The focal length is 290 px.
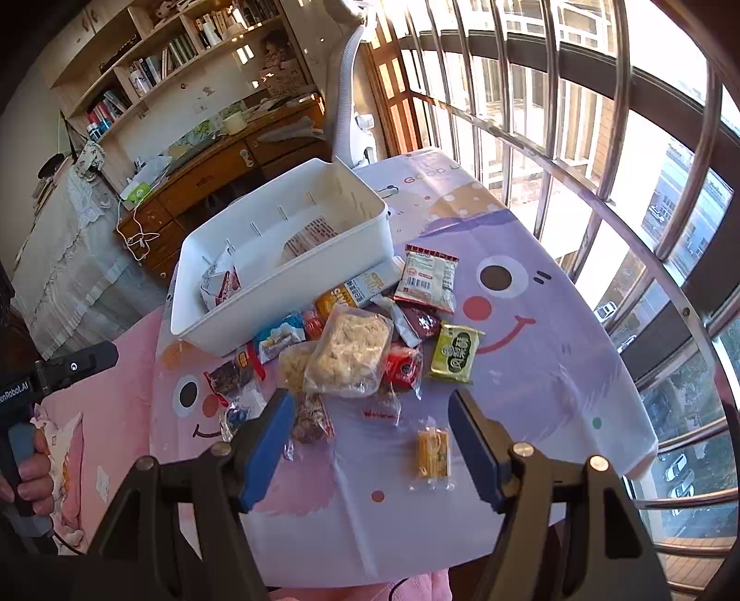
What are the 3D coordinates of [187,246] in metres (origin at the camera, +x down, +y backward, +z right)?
(-0.130, -0.423, -0.332)

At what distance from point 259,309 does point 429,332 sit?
0.20m

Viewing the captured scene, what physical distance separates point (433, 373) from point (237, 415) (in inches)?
8.18

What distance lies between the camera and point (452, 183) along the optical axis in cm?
43.6

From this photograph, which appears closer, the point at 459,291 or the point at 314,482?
the point at 314,482

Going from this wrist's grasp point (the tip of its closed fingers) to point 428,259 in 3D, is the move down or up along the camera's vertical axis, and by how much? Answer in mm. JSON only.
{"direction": "up", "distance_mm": 106}

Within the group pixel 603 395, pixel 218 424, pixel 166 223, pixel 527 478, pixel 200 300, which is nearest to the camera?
pixel 527 478

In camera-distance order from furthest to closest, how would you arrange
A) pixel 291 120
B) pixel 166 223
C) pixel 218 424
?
pixel 166 223 → pixel 291 120 → pixel 218 424

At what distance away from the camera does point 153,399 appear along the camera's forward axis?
369mm

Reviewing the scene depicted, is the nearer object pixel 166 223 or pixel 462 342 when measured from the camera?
pixel 462 342

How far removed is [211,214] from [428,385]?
1.65 meters

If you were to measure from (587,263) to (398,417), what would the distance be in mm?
387

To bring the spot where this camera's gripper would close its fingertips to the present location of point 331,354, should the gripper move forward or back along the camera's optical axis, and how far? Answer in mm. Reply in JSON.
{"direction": "forward", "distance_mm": 129}

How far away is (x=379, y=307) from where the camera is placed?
341mm

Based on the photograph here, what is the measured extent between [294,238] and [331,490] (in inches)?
12.86

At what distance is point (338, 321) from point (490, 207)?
0.966 feet

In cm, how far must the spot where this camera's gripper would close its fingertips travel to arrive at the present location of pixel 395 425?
15.3

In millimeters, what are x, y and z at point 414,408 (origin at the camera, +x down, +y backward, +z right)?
(89, -267, 42)

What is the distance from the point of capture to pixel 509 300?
0.982ft

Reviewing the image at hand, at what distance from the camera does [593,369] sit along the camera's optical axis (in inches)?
9.03

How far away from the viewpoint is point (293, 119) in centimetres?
87.6

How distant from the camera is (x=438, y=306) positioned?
0.989 ft

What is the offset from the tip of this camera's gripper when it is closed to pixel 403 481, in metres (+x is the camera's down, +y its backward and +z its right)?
(0.116, -0.104, 0.029)

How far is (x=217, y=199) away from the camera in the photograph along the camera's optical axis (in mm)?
1400

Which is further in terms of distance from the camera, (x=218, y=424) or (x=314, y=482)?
(x=218, y=424)

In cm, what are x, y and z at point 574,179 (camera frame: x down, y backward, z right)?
(-20.1, -29.4, 29.4)

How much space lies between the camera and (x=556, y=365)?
246mm
